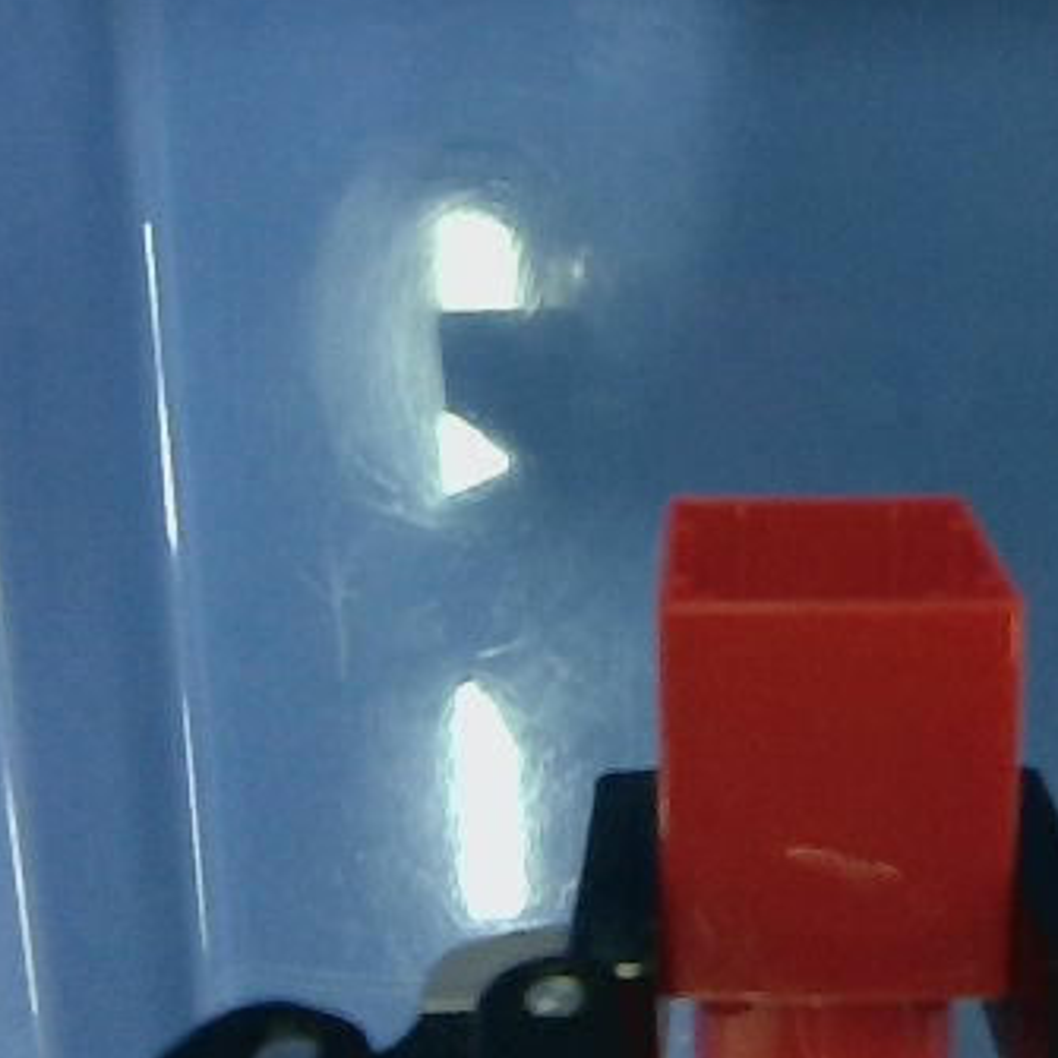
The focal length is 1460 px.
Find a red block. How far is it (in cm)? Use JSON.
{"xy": [832, 769], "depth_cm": 12.5}
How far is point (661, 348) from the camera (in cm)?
20.9
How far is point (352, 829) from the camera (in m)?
0.223
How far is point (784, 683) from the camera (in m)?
0.124
